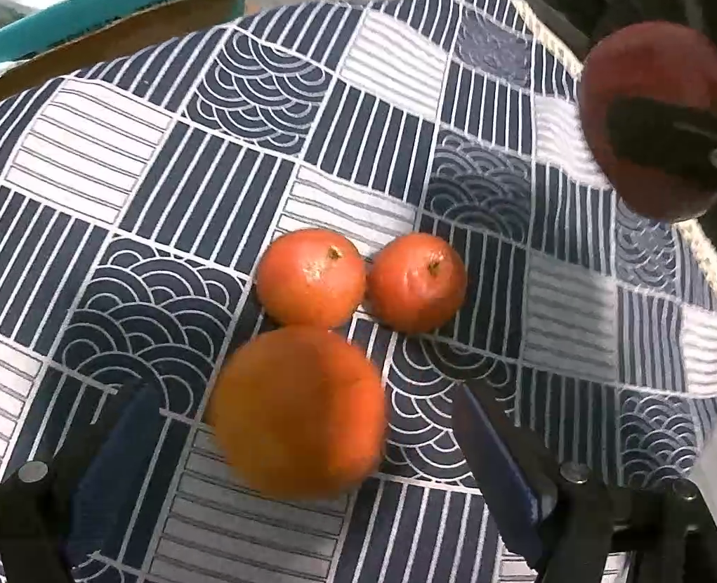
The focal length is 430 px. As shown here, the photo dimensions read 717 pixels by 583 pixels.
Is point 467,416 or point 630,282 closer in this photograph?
point 467,416

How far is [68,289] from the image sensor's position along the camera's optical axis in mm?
166

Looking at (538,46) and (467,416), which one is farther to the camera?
(538,46)

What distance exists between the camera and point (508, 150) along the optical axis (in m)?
0.275

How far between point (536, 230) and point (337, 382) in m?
0.182

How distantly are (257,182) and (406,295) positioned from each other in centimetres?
10.0

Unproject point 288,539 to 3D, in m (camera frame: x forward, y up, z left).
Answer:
(0.157, -0.104, 0.026)

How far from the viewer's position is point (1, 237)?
158mm

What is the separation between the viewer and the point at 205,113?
214 mm

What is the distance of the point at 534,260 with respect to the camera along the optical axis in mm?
249

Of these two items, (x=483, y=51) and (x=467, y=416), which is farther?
(x=483, y=51)

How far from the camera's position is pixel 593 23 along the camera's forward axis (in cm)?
75.7

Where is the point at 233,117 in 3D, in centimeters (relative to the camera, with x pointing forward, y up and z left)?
(22.0, 9.8, 6.9)

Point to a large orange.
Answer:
(299,411)

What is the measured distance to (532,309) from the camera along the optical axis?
0.774 ft

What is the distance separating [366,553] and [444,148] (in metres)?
0.232

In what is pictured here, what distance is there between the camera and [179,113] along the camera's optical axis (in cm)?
20.7

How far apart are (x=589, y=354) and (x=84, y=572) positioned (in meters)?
0.283

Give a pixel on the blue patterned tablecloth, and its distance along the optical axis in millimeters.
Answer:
[25, 214], 166 millimeters
